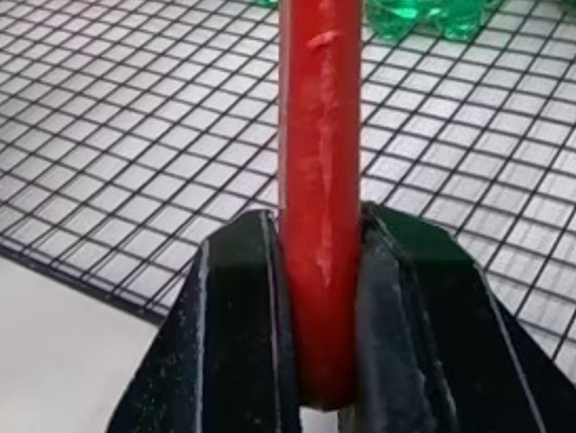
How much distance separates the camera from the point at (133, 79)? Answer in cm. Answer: The point at (133, 79) sits about 32.3 centimetres away.
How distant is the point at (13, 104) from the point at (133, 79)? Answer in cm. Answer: Estimated: 4.8 centimetres.
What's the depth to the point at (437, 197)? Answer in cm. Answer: It's about 25.3 centimetres away.
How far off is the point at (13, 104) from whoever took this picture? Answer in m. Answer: The depth is 0.317 metres.
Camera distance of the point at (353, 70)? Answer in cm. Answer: Around 7.6 centimetres.
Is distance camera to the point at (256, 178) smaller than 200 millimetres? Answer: nope
